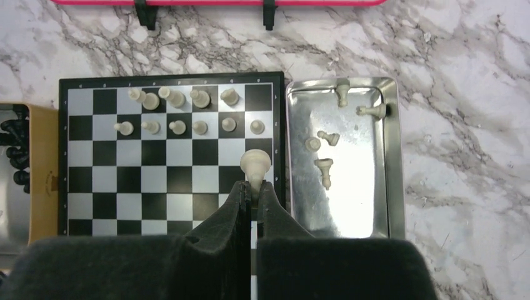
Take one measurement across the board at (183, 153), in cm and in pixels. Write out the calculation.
Actual span ≈ 27.8 cm
Edge pixels: (59, 156), (284, 152)
Span in pixels = √((284 - 59)² + (156 - 152)²) = 225 px
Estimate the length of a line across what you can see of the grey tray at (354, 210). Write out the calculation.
Actual span ≈ 12.2 cm
Edge pixels: (290, 162), (401, 156)
Span in pixels = √((401 - 290)² + (162 - 156)²) = 111 px
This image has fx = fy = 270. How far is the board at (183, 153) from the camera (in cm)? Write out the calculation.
Depth = focal length × actual span / span in pixels = 270 × 27.8 / 225 = 33.4 cm
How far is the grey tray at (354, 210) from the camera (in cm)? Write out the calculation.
Depth = focal length × actual span / span in pixels = 270 × 12.2 / 111 = 29.7 cm
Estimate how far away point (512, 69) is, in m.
0.314
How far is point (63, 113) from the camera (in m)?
0.335
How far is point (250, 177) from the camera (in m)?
0.142
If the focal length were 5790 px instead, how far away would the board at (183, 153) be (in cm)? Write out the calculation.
Depth = focal length × actual span / span in pixels = 5790 × 27.8 / 225 = 715.4 cm
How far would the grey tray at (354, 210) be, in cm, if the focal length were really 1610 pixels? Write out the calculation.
Depth = focal length × actual span / span in pixels = 1610 × 12.2 / 111 = 177.0 cm
